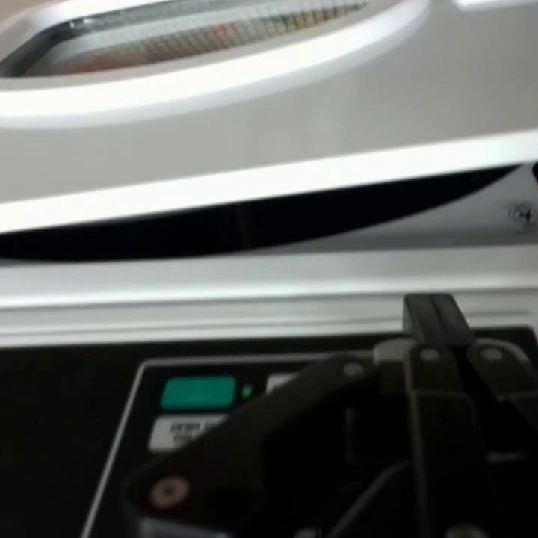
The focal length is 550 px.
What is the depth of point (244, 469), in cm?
9.0
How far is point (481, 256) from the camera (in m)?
0.231
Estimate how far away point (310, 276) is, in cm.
22.5
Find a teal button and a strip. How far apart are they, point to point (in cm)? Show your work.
Teal button: pixel (199, 391), depth ≈ 18.5 cm
Strip: pixel (25, 419), depth ≈ 18.0 cm
Offset in the image plane ≈ 5.6 cm
Depth offset = 18.5 − 18.0 = 0.5 cm
Total distance = √(offset in the image plane² + depth offset²) = √(5.6² + 0.5²) = 5.6 cm
